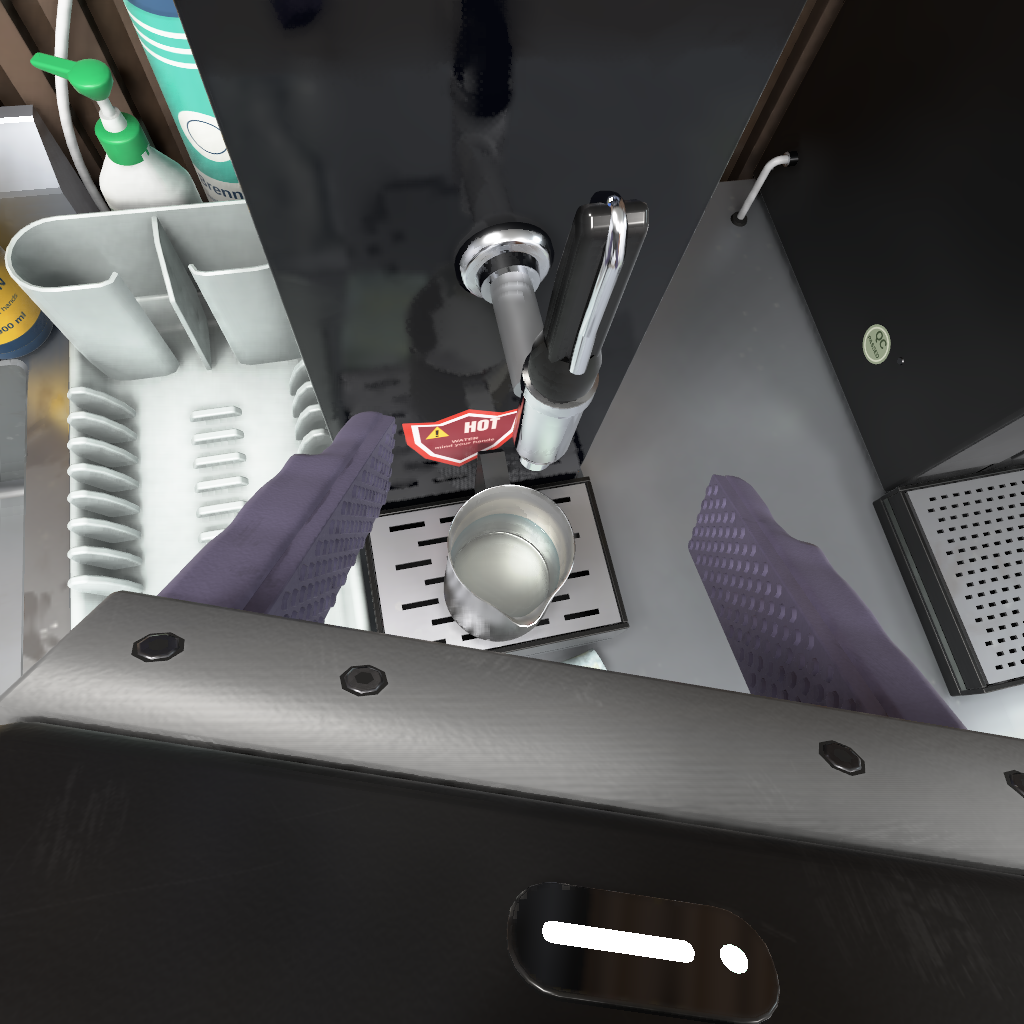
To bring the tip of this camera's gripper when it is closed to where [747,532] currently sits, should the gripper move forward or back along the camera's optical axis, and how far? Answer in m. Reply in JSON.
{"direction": "back", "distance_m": 0.034}

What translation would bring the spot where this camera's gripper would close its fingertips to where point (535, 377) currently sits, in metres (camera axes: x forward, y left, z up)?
(0.013, 0.003, 0.032)

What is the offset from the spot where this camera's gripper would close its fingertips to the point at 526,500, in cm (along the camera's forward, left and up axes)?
(19.5, 0.1, -0.1)

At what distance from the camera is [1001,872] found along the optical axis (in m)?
0.061

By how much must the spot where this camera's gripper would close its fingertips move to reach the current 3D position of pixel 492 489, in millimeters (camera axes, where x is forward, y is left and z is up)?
(180, 20, 5)

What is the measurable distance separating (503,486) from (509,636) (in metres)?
0.108

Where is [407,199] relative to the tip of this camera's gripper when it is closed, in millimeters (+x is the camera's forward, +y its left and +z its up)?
(26, 43, 91)

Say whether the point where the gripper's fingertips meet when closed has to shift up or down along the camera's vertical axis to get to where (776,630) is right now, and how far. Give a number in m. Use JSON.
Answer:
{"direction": "down", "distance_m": 0.030}

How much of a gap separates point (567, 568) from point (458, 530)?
68mm

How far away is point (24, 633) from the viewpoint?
0.470 m

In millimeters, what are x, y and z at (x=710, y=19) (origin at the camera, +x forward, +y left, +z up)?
(176, -52, 129)

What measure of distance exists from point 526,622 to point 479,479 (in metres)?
0.113

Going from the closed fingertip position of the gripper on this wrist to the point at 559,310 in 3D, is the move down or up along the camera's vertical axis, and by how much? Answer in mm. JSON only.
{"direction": "up", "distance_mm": 44}

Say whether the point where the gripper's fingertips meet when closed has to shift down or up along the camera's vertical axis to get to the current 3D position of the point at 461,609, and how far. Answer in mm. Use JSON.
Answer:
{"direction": "down", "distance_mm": 65}

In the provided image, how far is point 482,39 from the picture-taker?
0.168 m

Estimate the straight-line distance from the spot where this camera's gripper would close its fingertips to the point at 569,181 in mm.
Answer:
106

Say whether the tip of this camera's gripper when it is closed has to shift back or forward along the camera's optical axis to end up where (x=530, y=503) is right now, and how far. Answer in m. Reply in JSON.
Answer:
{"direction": "forward", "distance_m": 0.196}

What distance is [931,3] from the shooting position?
434 millimetres

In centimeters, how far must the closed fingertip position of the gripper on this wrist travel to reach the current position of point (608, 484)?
36.7

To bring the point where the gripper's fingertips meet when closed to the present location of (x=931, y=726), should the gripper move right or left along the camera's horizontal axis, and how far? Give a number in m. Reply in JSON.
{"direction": "right", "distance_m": 0.039}
